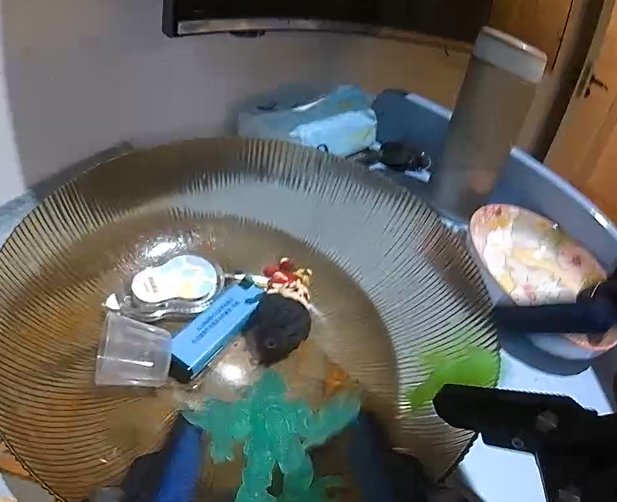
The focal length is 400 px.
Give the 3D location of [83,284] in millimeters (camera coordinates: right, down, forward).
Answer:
(-138, 17, 220)

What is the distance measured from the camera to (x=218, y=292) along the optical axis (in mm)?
251

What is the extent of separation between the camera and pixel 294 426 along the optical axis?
0.113 m

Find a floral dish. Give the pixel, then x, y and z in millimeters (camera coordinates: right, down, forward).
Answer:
(534, 266), at (232, 8, 368)

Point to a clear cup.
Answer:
(132, 352)

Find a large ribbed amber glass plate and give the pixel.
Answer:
(68,273)

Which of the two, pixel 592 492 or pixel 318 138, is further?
pixel 318 138

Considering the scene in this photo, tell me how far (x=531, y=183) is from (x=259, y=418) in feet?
1.347

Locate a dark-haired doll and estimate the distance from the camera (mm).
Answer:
(281,319), 225 mm

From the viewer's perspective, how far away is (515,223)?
1.301 ft

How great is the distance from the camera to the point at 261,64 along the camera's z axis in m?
0.397

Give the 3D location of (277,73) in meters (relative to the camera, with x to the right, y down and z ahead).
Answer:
(-0.031, -0.200, 0.418)

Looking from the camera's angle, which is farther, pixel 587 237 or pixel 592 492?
pixel 587 237

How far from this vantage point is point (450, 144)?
1.245ft

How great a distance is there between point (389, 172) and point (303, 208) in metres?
0.190

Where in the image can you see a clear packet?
(173,286)

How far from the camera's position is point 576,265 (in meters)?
0.373

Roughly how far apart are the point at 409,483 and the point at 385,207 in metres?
0.223

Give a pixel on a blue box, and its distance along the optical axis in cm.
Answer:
(216, 332), 22.6 cm

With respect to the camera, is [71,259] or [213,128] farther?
[213,128]

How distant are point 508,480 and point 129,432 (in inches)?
8.89

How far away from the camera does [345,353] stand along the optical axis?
250 mm

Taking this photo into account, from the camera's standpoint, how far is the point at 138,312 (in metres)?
0.223
